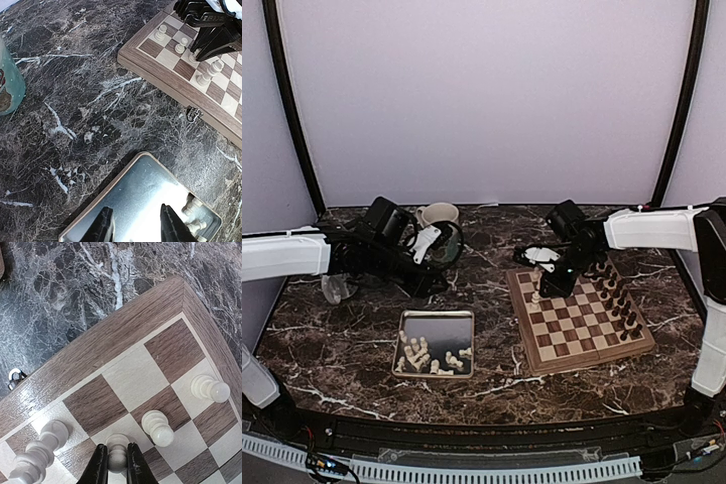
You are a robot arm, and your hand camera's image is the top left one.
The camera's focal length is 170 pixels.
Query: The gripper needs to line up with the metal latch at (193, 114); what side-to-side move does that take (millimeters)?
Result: 89 mm right.
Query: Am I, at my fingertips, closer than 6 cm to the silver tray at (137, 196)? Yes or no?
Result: No.
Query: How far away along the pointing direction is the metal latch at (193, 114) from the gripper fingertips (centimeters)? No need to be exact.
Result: 17 cm.
